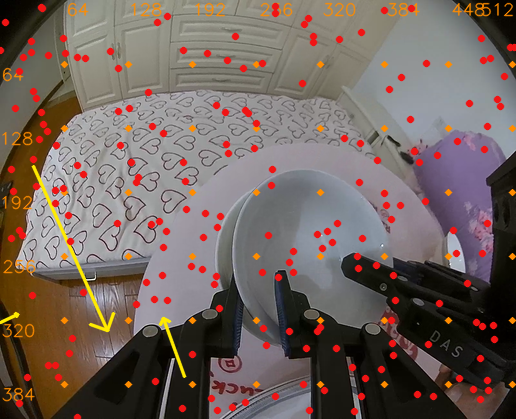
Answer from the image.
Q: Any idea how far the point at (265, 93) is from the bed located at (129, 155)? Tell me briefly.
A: 121.9 cm
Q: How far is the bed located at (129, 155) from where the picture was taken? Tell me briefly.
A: About 76.7 cm.
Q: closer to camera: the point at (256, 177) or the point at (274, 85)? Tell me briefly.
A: The point at (256, 177) is nearer.
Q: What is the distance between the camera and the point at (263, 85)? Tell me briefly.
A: About 139.0 cm from the camera.
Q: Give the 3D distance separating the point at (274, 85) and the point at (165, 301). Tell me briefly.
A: I'd say 170.7 cm.
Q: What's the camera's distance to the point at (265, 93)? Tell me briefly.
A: The depth is 146.7 cm.
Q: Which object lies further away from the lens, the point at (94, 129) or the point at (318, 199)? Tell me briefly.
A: It's the point at (94, 129).
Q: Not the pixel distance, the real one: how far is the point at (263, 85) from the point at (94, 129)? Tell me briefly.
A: Around 127.3 cm.
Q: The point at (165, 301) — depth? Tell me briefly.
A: 21.6 cm from the camera.
